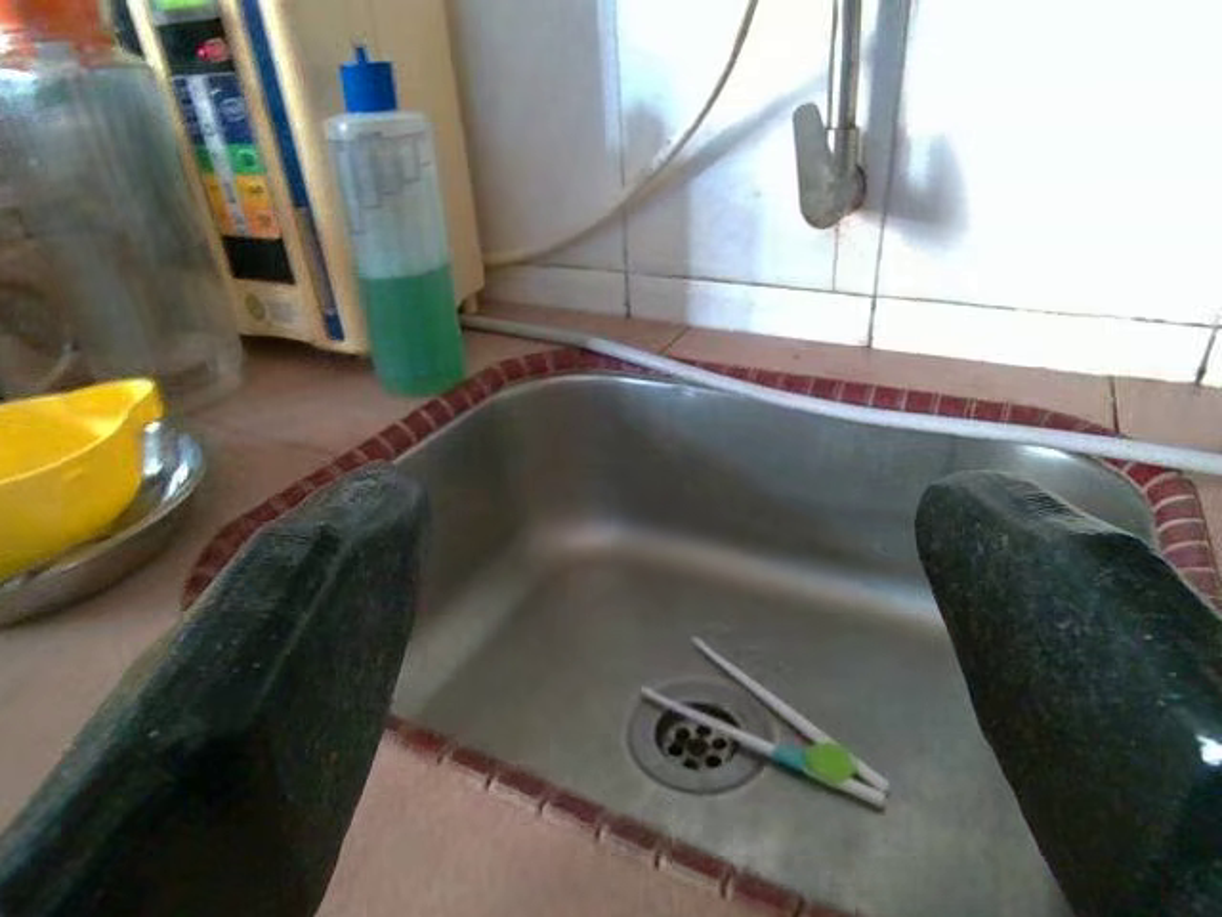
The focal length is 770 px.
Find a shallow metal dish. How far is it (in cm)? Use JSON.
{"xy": [83, 572], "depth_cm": 31.9}
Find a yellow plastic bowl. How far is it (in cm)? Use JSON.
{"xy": [83, 463], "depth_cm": 33.3}
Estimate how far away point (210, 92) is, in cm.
47.9
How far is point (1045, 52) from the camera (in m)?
0.42
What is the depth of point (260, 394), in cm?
52.4
